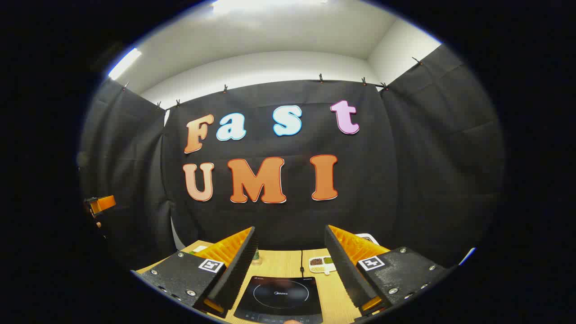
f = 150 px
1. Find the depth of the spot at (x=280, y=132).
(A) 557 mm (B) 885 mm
B
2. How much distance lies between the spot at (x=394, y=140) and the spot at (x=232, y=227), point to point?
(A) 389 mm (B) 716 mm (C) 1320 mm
C
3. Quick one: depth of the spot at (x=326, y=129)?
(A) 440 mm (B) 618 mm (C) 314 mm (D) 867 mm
D
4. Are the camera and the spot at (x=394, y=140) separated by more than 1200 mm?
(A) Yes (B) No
B
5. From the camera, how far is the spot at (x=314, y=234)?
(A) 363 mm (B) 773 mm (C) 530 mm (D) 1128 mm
B
